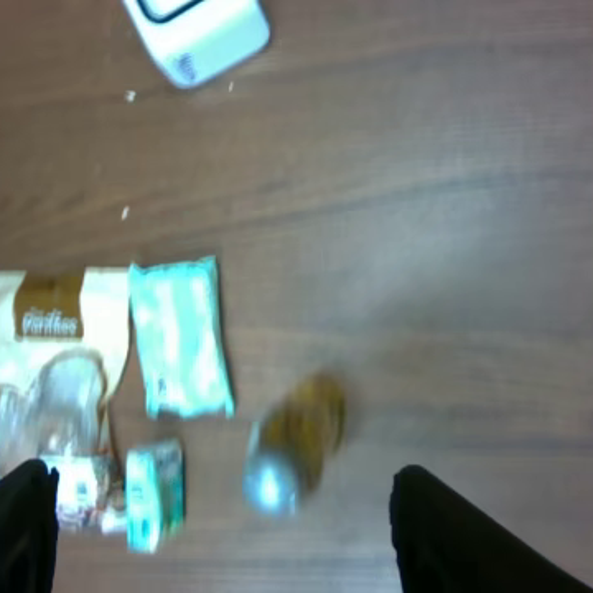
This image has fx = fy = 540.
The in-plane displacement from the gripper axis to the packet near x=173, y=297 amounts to 54 millimeters to the left and 112 millimeters down.
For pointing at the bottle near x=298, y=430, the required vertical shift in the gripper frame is down.
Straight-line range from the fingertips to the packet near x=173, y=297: 346 millimeters.
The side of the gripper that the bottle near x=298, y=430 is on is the right.
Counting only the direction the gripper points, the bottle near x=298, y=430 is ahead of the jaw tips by 185 millimeters.
